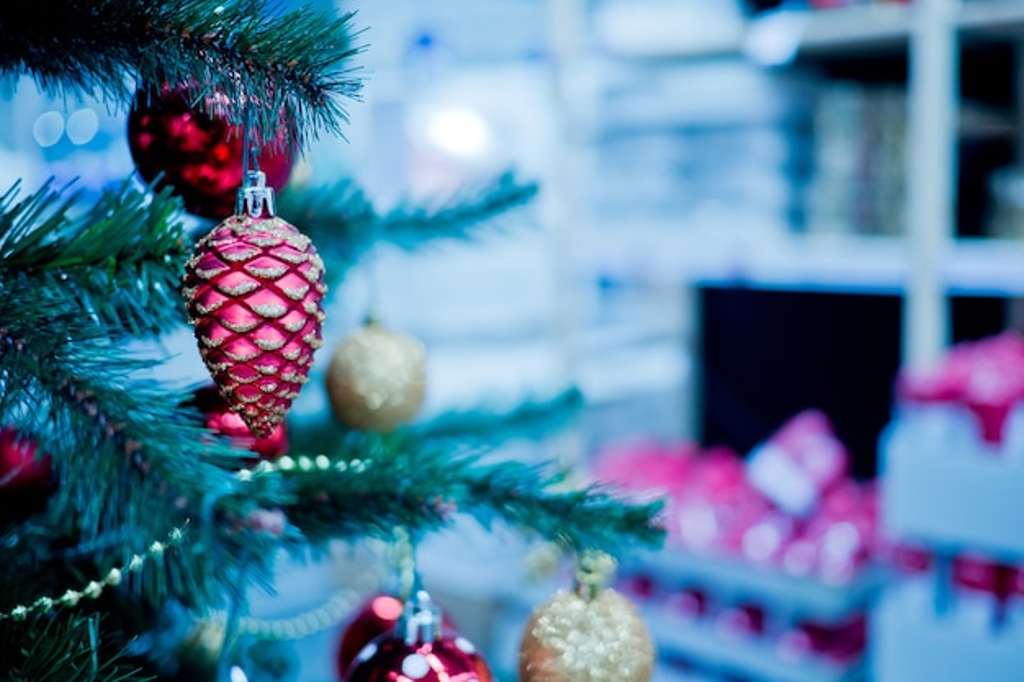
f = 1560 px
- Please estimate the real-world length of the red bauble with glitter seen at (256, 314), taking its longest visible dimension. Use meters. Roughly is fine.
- 0.09 meters.
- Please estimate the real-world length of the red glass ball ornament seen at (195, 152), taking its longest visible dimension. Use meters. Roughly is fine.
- 0.07 meters.
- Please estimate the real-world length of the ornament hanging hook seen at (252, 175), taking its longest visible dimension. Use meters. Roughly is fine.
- 0.05 meters.
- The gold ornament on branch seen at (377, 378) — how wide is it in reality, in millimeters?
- 54 millimeters.
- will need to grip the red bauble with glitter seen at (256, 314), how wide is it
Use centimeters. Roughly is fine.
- 5 centimeters.
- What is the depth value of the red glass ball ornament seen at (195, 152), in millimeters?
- 683 millimeters.
